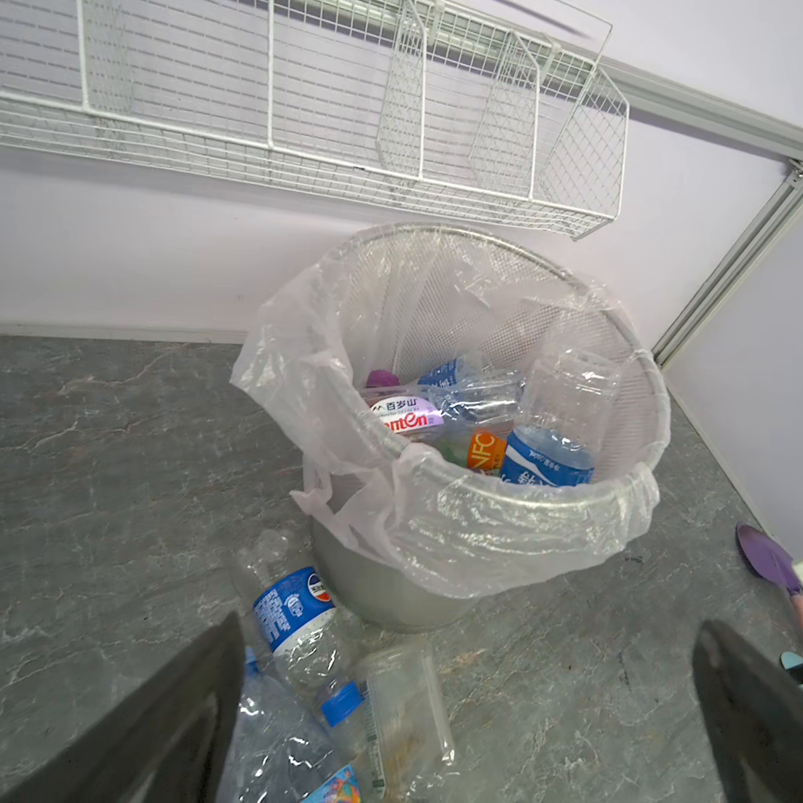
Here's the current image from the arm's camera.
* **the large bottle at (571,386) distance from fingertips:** 33.9 centimeters
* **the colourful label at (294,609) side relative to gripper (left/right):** left
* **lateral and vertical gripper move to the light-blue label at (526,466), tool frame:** right: 5.6 centimeters / down: 10.9 centimeters
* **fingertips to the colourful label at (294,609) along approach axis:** 20.0 centimeters
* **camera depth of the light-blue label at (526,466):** 33.9 centimeters
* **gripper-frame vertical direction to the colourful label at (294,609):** down
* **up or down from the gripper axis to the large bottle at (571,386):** down
